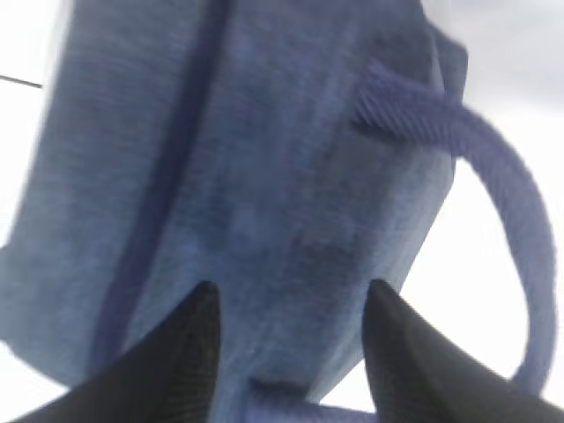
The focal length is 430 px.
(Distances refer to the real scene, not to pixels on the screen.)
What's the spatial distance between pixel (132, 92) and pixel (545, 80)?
20.6 cm

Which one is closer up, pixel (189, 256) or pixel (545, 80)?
Pixel (189, 256)

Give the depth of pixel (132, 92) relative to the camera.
14.4 cm

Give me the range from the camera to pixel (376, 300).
10.3 cm

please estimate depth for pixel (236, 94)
14.4 cm

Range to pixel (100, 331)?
15.9 cm

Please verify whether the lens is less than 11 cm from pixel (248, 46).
No

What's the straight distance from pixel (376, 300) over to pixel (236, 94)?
8.1 cm

